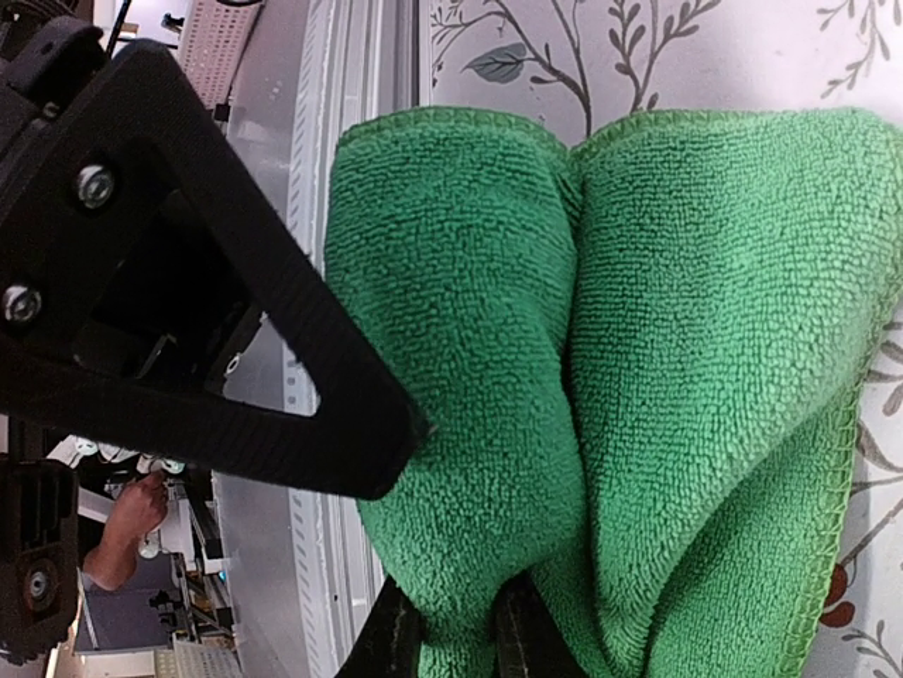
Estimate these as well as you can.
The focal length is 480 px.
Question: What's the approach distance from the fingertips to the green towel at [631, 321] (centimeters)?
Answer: 1.1 centimeters.

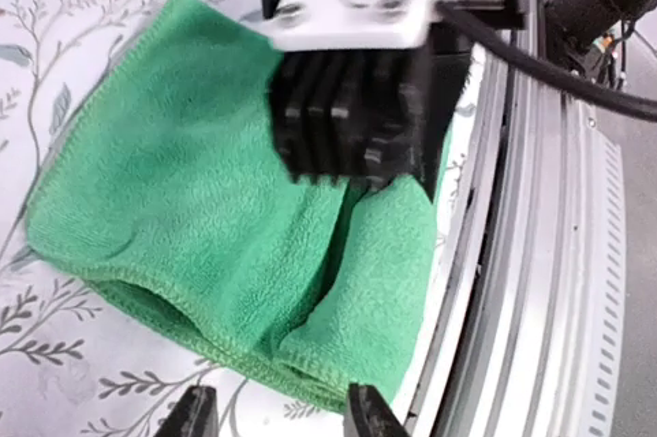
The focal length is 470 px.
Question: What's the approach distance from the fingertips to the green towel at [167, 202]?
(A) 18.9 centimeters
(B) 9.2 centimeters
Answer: B

